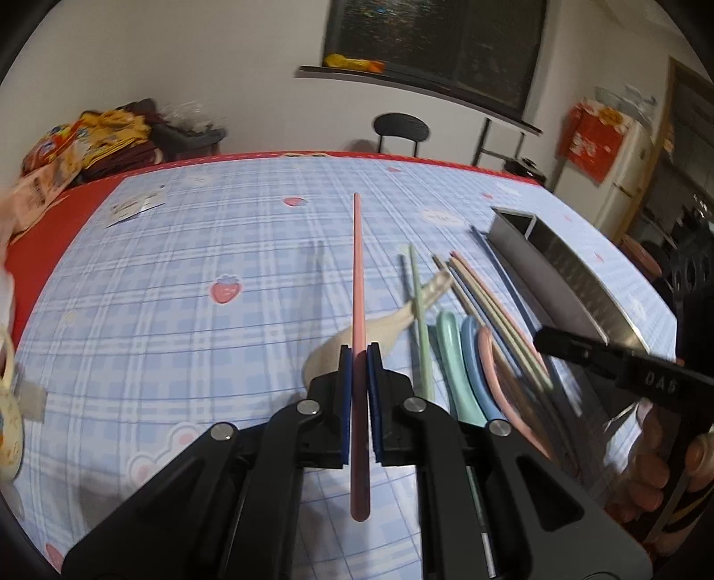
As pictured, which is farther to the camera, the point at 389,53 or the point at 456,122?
the point at 456,122

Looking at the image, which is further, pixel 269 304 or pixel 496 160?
pixel 496 160

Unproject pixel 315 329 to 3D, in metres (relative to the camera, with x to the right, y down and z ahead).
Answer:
(-0.029, 0.030, 0.185)

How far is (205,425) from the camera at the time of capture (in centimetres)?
12.2

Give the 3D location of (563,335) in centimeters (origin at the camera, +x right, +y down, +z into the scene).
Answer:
(12.9, 3.1, 13.4)

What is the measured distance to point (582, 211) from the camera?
137.5cm

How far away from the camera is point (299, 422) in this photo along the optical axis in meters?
0.07

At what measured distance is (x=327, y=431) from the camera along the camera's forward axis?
0.241ft

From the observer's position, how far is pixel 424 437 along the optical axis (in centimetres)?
6.7

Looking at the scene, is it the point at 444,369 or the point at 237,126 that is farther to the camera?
the point at 237,126

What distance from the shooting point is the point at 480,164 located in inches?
57.24

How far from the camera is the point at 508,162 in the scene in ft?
4.10

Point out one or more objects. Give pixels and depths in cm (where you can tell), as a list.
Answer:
- pink chopstick (358, 277)
- spoons (469, 357): 17.3 cm

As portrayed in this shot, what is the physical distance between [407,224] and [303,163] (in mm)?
227

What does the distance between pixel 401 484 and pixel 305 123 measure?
4.153ft

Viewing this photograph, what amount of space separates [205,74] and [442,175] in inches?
40.77

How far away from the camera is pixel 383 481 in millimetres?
117

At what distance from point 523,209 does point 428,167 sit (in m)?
0.21
